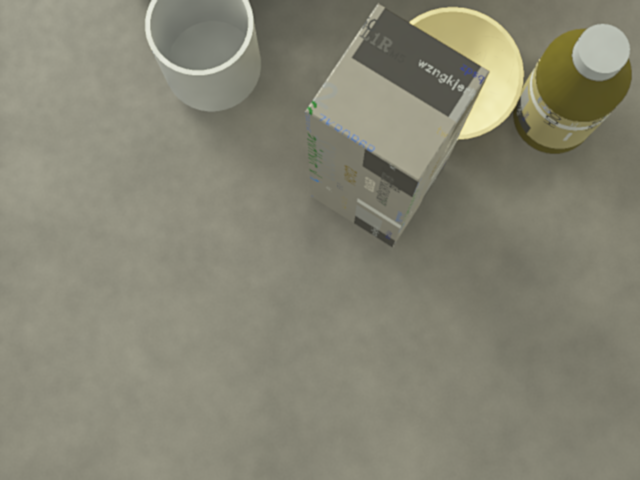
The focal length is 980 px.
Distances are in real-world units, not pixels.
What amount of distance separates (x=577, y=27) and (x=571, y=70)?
0.451 ft

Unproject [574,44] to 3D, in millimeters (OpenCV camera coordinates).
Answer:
(153, -118, 588)

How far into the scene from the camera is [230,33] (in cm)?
70.5

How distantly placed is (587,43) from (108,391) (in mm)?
383

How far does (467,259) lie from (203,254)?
18.4 centimetres

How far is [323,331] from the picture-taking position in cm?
67.1

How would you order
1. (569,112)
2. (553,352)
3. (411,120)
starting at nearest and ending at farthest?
(411,120) → (569,112) → (553,352)

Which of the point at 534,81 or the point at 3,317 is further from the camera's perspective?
the point at 3,317

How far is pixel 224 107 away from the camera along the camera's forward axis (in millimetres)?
694

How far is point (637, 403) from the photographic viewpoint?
66.1cm

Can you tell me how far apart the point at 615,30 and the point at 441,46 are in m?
0.135

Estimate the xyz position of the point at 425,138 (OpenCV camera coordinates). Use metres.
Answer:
(0.053, -0.051, 0.490)

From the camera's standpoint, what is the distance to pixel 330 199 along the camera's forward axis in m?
0.657

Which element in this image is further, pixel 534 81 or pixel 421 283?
pixel 421 283

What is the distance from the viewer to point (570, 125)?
624 mm

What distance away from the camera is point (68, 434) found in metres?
0.660

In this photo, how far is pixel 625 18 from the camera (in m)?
0.709
